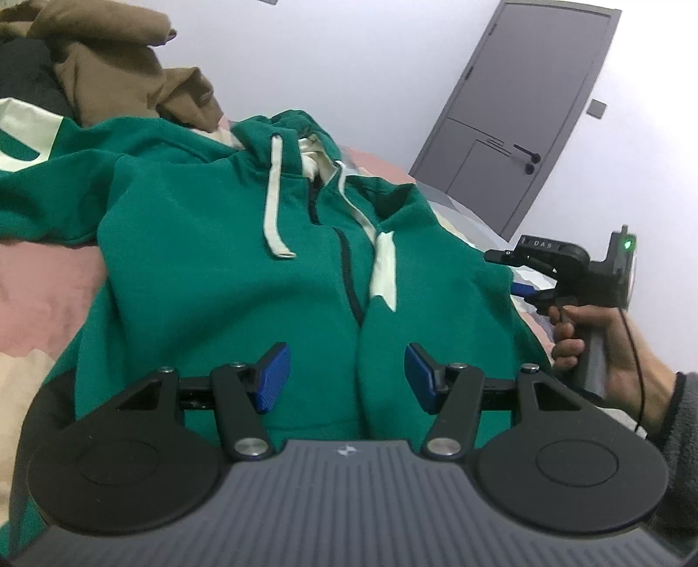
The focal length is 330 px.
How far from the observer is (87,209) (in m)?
0.210

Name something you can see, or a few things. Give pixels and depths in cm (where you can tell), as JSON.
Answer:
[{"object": "grey door", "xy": [515, 109], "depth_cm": 149.2}, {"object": "green zip hoodie", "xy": [217, 261]}]

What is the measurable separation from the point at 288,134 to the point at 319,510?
439mm

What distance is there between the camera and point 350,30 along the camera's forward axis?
138.9cm

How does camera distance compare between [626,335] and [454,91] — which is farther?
[454,91]

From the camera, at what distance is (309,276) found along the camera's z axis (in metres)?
0.256

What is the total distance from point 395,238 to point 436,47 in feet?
6.333

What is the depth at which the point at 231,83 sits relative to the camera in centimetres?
135.2

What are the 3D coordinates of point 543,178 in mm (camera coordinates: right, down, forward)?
(925, -523, 1349)

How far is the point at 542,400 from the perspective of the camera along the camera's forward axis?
0.084 meters

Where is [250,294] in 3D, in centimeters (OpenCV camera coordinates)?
(-6.4, 0.5, 20.1)

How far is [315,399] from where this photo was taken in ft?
0.642

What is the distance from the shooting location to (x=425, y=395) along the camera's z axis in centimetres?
11.0

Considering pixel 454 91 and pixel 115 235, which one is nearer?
pixel 115 235

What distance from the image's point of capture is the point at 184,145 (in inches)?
13.96

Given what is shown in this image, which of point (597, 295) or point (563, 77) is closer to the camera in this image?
point (597, 295)

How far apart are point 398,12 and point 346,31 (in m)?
0.355

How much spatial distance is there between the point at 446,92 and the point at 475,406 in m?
2.314
